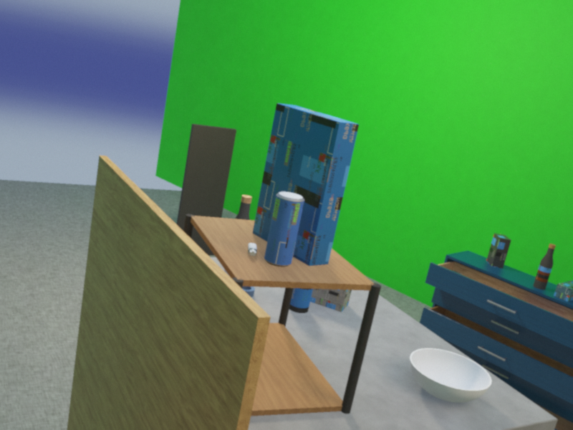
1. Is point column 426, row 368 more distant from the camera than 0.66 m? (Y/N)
Y.
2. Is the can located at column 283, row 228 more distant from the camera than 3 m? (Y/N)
N.
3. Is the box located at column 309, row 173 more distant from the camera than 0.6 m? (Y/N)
Y.
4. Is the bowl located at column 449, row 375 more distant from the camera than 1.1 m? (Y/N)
Y.
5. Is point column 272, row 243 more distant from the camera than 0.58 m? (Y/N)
Y.
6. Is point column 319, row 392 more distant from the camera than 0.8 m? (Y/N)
Y.
